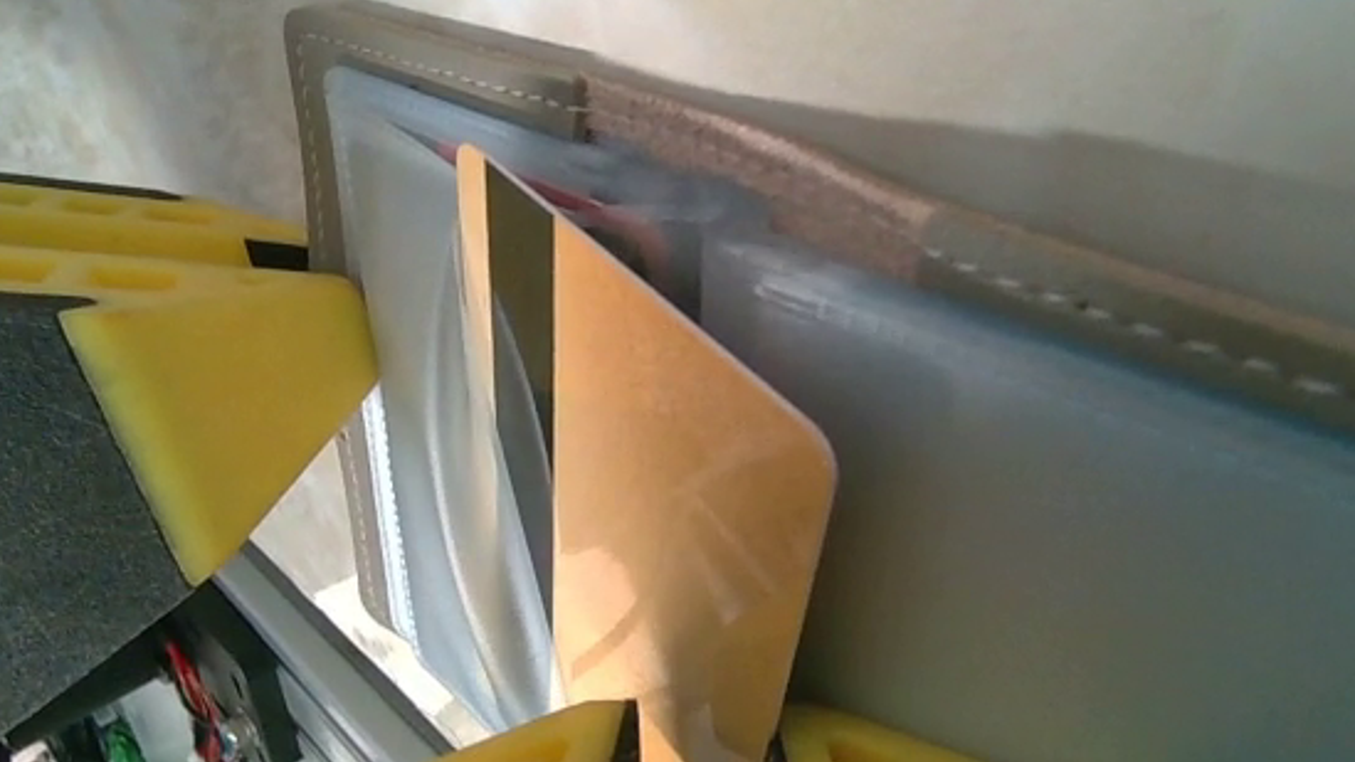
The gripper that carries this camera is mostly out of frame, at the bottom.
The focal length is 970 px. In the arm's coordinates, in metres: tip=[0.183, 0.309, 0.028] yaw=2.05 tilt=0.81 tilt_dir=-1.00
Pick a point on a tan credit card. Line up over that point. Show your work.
Tan credit card: pixel (660, 494)
Going straight down, the gripper lands at: (706, 744)
Gap right in the picture ≈ -0.010 m
Gap up in the picture ≈ 0.022 m
Picture right, in the arm's axes = (cos(yaw), sin(yaw)) = (cos(2.05), sin(2.05)) = (-0.461, 0.887)
Picture up, in the arm's axes = (-sin(yaw), cos(yaw)) = (-0.887, -0.461)
Move = gap right × picture right + gap up × picture up = -0.010 × (-0.461, 0.887) + 0.022 × (-0.887, -0.461) = (-0.015, -0.019) m
New position = tip + move = (0.183, 0.309) + (-0.015, -0.019) = (0.168, 0.290) m
Length of the move = √((-0.015)² + (-0.019)²) = 0.024 m
Lined up before moving (within 0.02 m)? 0.024 ≥ 0.02, so no
